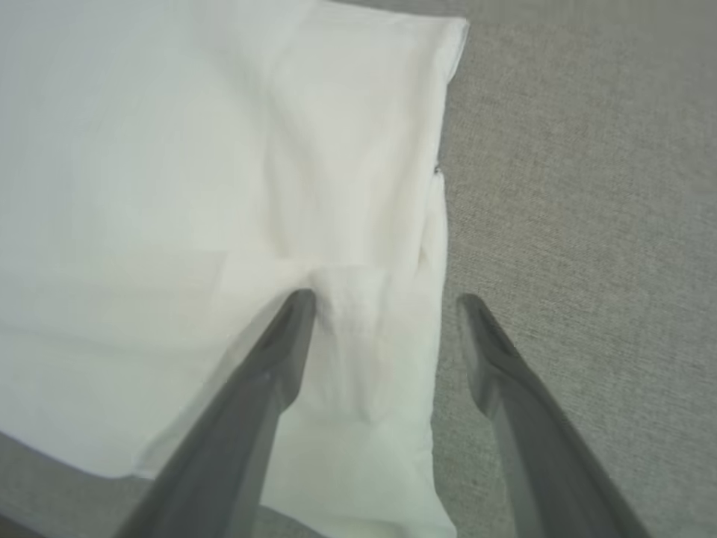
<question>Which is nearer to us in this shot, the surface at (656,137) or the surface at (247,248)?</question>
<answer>the surface at (247,248)</answer>
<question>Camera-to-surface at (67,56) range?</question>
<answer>around 16.1 cm</answer>
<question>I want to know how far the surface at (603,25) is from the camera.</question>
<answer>around 18.9 cm</answer>
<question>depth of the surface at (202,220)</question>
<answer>around 14.2 cm</answer>
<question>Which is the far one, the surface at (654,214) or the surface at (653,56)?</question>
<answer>the surface at (653,56)</answer>
